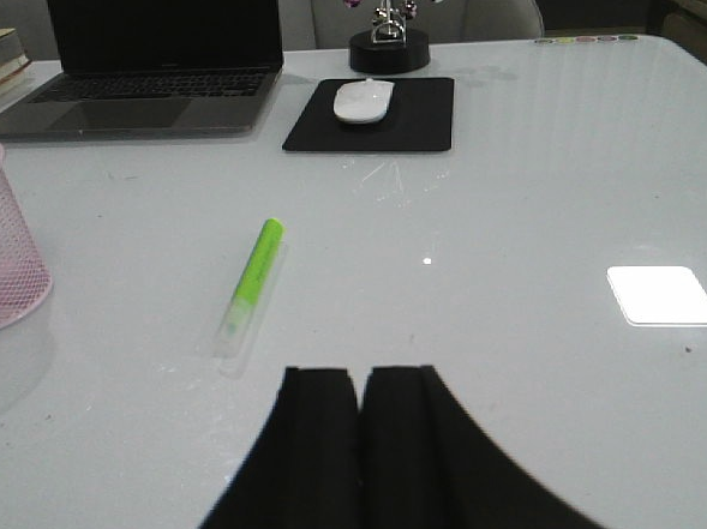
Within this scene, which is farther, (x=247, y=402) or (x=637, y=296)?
(x=637, y=296)

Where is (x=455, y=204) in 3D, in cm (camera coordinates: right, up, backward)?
(8.2, 4.8, -47.4)

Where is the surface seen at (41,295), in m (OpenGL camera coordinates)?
(-0.209, -0.021, -0.398)

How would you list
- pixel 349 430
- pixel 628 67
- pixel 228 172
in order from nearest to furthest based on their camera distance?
pixel 349 430 < pixel 228 172 < pixel 628 67

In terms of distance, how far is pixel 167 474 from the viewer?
28.3 cm

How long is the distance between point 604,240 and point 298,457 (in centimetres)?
38.2

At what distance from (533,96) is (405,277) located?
0.367m

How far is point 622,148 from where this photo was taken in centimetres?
53.8

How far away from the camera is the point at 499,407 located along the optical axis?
0.998 ft

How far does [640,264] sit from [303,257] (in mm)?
228

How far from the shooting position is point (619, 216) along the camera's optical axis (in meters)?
0.445

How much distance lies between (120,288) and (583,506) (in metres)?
0.309

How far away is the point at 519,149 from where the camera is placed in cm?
55.0

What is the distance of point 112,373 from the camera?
1.114 ft

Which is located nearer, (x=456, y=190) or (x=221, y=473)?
(x=221, y=473)

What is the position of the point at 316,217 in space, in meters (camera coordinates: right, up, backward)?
(-0.030, 0.037, -0.468)

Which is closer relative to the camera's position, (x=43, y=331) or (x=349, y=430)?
(x=349, y=430)

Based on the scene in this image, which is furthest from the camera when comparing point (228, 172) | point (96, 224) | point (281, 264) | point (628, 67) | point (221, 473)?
point (628, 67)

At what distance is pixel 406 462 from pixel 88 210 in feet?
1.559

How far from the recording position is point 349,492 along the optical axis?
8.3 cm

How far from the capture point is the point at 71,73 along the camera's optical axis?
78.6cm

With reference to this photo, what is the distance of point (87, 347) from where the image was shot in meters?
0.359

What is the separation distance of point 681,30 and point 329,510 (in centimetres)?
171.2
